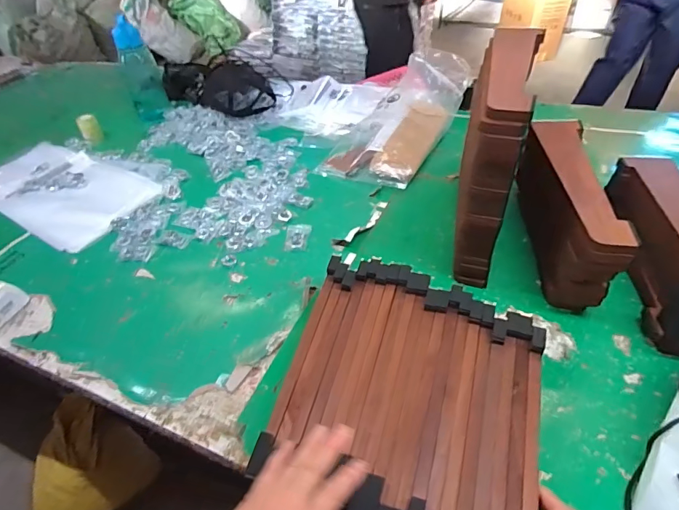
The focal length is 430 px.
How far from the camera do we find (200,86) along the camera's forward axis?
4.479 ft

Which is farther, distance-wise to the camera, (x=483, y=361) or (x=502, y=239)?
(x=502, y=239)

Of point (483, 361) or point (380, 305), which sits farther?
point (380, 305)

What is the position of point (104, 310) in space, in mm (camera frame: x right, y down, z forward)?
(-414, 97, 731)

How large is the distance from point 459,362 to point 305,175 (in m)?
0.628

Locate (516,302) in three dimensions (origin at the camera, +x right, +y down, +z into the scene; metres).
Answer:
(0.286, 0.078, 0.717)

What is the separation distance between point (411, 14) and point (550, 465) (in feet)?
6.312

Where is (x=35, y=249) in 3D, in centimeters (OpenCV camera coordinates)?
(-64.5, -1.1, 87.7)

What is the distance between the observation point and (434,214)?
89.7 cm

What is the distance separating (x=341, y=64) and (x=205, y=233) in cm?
214.7

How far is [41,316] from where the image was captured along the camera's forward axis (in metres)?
0.753

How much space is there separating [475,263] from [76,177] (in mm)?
1014

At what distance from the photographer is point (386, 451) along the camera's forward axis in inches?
19.39

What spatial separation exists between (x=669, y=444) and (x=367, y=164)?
0.721m

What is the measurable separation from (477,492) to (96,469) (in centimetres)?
95.3

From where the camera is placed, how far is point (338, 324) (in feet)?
2.027

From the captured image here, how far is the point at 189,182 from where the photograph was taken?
3.397ft

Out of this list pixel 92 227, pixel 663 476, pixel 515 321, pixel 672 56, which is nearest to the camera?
pixel 663 476

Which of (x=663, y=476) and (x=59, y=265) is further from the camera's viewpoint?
(x=59, y=265)

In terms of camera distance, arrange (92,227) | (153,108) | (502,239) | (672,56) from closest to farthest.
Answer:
(502,239), (92,227), (153,108), (672,56)

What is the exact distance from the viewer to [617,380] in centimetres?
60.6

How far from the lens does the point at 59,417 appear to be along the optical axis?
112.0 centimetres

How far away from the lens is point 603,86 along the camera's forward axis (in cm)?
215.3
